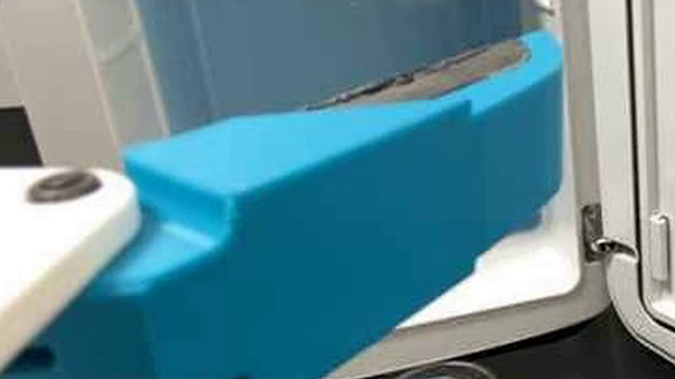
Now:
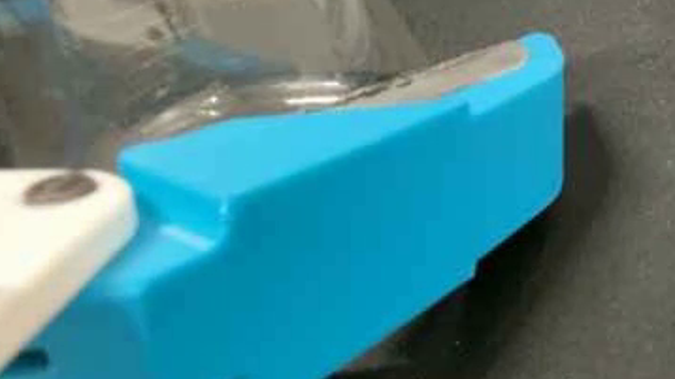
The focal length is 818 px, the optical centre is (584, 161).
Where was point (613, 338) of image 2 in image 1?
out of view
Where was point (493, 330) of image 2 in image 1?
out of view
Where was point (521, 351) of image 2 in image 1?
out of view
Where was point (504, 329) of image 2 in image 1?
out of view
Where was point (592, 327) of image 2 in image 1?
out of view
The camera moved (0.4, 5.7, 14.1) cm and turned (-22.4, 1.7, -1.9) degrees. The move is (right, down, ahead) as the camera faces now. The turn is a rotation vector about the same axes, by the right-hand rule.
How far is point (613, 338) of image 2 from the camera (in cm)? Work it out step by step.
Match in image 1: out of view, so can't triangulate
Estimated depth ≈ 15.0 cm
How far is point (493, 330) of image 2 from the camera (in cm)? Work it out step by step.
Match in image 1: out of view, so can't triangulate
Estimated depth ≈ 15.2 cm
